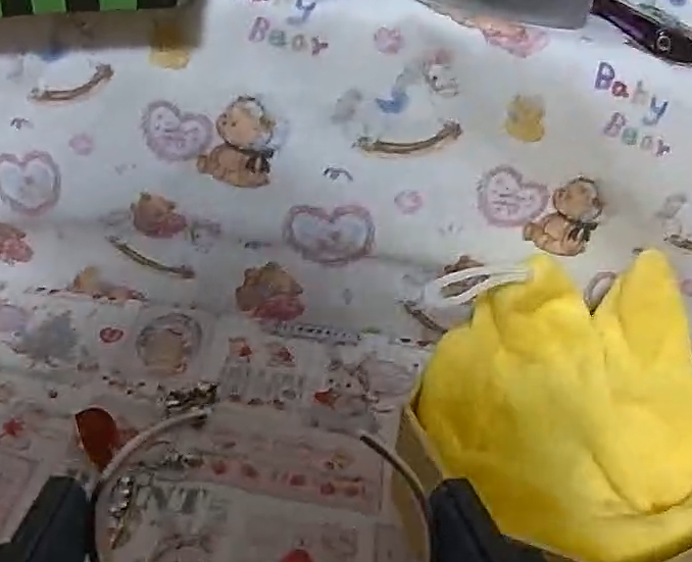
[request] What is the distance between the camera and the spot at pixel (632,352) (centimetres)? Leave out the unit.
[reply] 21.9
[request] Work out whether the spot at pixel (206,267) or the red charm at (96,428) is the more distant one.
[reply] spot at pixel (206,267)
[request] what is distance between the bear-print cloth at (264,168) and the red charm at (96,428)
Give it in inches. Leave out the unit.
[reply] 4.6
